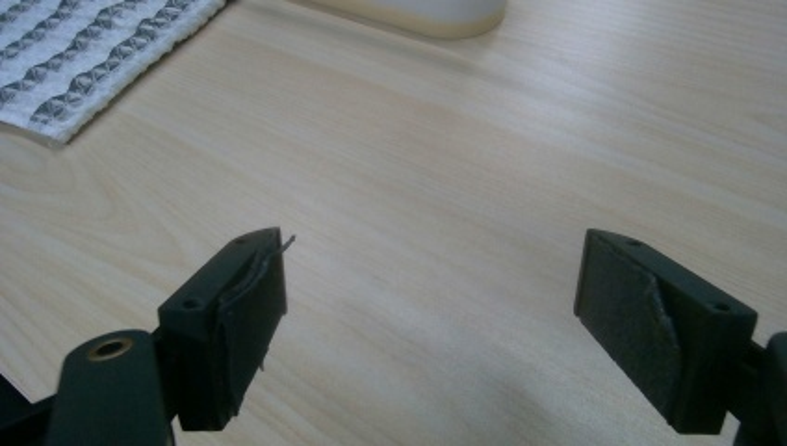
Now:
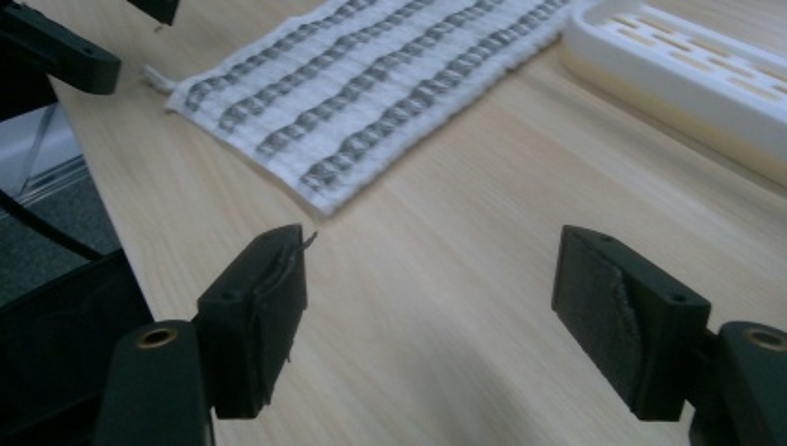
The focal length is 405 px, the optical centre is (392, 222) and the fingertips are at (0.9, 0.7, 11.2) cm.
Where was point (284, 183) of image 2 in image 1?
[15, 126]
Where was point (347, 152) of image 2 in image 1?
[76, 89]
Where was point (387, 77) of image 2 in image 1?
[112, 24]
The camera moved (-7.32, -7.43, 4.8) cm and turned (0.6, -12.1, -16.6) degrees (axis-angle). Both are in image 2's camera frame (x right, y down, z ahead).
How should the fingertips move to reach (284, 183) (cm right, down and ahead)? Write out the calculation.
Same point in image 1: (15, 126)
Lens distortion: small
With the camera's turn undone = (15, 126) rotated by (-0.6, 12.1, 16.6) degrees = (184, 66)
Parallax in y = 66 - 183 = -117 px
Pixels from centre = 66 - 222 = -156 px
Depth = (focal length × move down - pixels from centre × move ahead) / parallax = (405 × (-7.43) - (-156) × 4.8) / (-117) = (-3009.15 - (-748.8)) / (-117) = -2260.35 / (-117) = 19.3 cm
Right of the camera = (x - centre x) × depth / focal length = (284 - 392) × 19.3 / 405 = -5.1 cm
Down from the camera = (y - centre y) × depth / focal length = (183 - 222) × 19.3 / 405 = -1.9 cm
From the fingertips = (right, down, depth) - fingertips = (-5.1, -1.9, 19.3) - (0.9, 0.7, 11.2) = (-6.0, -2.6, 8.1) cm
Between the fingers? no
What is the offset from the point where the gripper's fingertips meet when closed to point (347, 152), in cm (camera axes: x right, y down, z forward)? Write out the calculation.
Same point in image 1: (76, 89)
Lens distortion: small
With the camera's turn undone = (76, 89) rotated by (-0.6, 12.1, 16.6) degrees = (238, 45)
Parallax in x = 238 - 347 = -109 px
Pixels from centre = 238 - 392 = -154 px
Depth = (focal length × move right - pixels from centre × move ahead) / parallax = (405 × (-7.32) - (-154) × 4.8) / (-109) = (-2964.6 - (-739.2)) / (-109) = -2225.4 / (-109) = 20.4 cm
Right of the camera = (x - centre x) × depth / focal length = (347 - 392) × 20.4 / 405 = -2.3 cm
Down from the camera = (y - centre y) × depth / focal length = (152 - 222) × 20.4 / 405 = -3.5 cm
From the fingertips = (right, down, depth) - fingertips = (-2.3, -3.5, 20.4) - (0.9, 0.7, 11.2) = (-3.2, -4.2, 9.2) cm
Between the fingers? no
